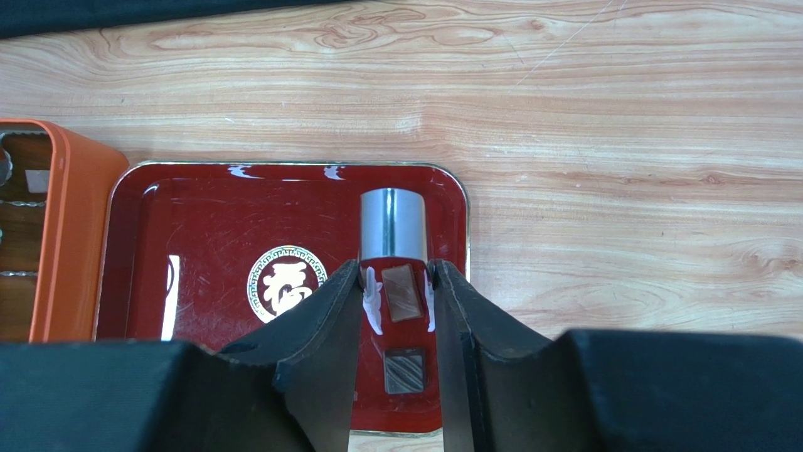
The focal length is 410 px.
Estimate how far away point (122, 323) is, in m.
0.271
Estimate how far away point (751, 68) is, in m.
0.277
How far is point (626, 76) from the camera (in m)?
0.281
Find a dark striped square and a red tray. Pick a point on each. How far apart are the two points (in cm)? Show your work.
Dark striped square: at (404, 371), depth: about 25.2 cm
Red tray: at (189, 217), depth: about 28.3 cm
Gap across the image: about 17.8 cm
Depth gap = 28.3 - 25.2 = 3.1 cm
Total distance = sqrt(gap across the image^2 + depth gap^2) = sqrt(17.8^2 + 3.1^2) = 18.1 cm
